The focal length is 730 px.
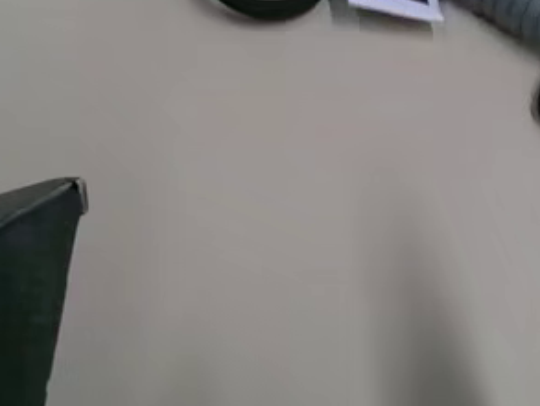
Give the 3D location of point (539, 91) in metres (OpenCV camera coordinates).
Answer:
(0.076, -0.031, 0.200)

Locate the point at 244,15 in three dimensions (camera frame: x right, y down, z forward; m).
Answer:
(-0.007, -0.054, 0.207)

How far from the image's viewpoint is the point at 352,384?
0.452ft

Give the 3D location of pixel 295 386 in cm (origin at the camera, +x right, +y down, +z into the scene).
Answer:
(0.5, 3.4, 13.6)

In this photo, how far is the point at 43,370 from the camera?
0.288 feet

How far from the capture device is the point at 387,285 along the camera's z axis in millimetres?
153

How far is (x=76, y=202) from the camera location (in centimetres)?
10.1

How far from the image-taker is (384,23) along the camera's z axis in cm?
21.6

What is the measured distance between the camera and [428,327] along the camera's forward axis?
5.79 inches

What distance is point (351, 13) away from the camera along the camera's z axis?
21.6cm

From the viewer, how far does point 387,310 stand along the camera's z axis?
5.86 inches

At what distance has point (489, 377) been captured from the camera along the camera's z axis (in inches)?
5.53

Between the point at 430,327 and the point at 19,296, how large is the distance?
91mm
